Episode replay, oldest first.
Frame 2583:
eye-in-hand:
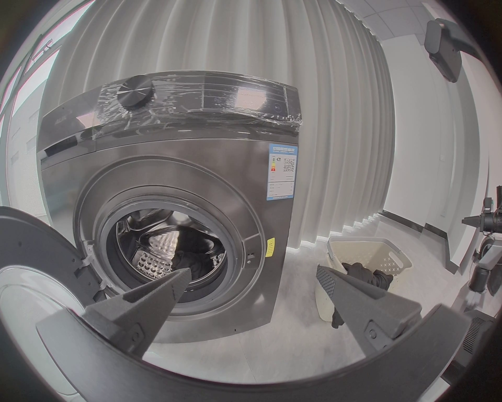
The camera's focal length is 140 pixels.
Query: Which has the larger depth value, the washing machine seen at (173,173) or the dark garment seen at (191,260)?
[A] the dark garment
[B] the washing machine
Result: [A] the dark garment
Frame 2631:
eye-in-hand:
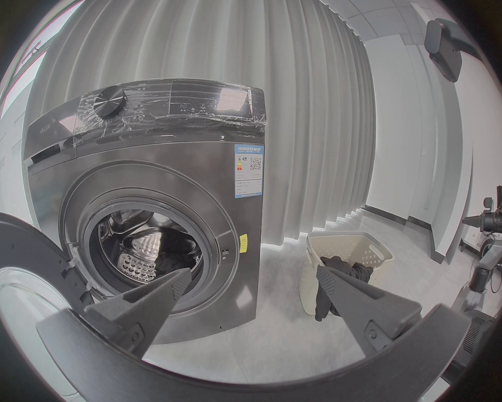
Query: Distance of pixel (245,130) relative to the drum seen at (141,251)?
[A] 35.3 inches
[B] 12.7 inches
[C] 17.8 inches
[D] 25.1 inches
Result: [D] 25.1 inches
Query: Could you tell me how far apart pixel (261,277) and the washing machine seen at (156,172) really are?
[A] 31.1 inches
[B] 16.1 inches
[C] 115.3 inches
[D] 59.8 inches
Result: [A] 31.1 inches
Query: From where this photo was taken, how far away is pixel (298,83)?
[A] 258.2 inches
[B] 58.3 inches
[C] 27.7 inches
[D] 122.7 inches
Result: [C] 27.7 inches
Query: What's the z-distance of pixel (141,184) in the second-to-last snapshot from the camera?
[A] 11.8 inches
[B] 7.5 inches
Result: [B] 7.5 inches
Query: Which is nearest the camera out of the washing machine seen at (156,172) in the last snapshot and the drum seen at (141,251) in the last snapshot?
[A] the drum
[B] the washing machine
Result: [B] the washing machine
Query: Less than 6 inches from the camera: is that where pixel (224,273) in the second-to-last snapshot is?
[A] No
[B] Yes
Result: [A] No
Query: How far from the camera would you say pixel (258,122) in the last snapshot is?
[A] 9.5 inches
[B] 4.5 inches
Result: [A] 9.5 inches
